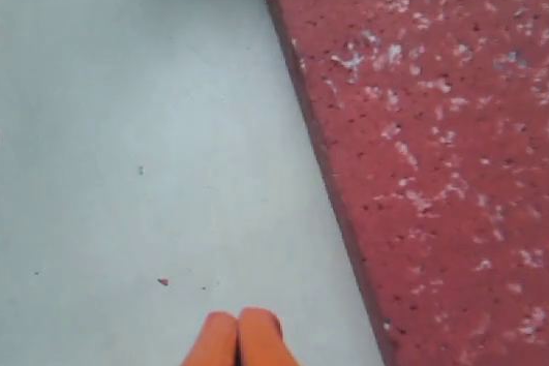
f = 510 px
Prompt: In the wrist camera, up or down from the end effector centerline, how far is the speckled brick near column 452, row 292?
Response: up 0.2 centimeters

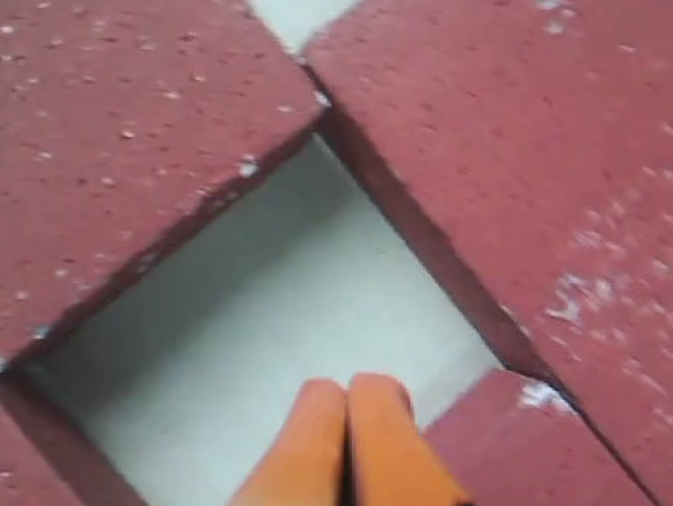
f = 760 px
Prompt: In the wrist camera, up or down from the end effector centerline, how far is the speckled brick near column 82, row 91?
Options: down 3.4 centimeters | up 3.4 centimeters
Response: up 3.4 centimeters

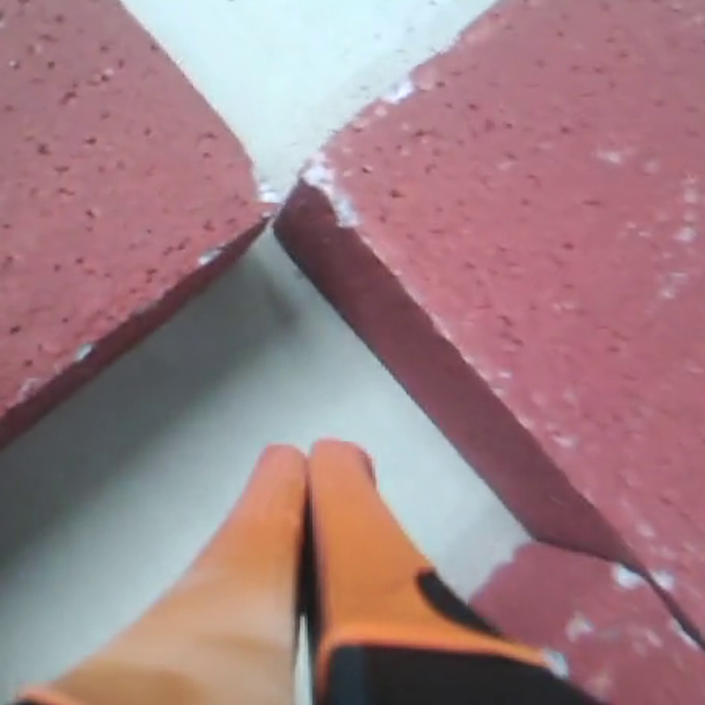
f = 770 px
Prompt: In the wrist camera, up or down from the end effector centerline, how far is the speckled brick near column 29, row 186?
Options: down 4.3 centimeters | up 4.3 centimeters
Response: up 4.3 centimeters

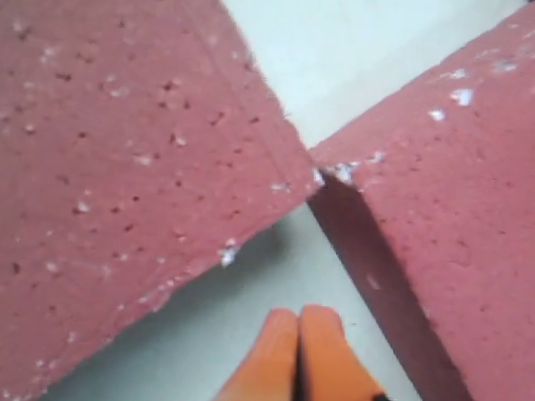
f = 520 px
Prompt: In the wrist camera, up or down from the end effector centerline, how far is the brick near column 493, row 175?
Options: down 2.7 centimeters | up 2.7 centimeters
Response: up 2.7 centimeters

